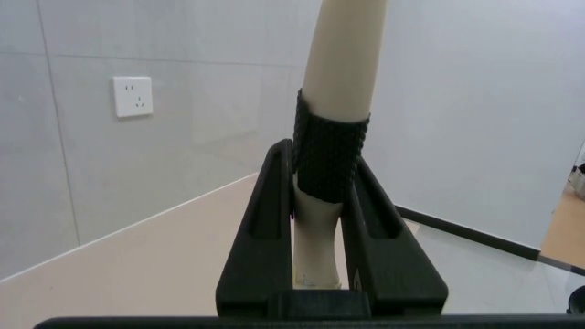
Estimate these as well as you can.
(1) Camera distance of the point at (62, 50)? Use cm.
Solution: 46.8 cm.
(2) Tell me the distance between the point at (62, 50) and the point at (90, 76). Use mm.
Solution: 53 mm.
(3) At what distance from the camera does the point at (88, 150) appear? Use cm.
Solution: 54.7 cm.
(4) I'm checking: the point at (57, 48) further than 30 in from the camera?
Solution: No.
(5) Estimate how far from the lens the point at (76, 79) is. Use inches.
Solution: 19.5 in.
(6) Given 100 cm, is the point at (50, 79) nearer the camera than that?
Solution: Yes.
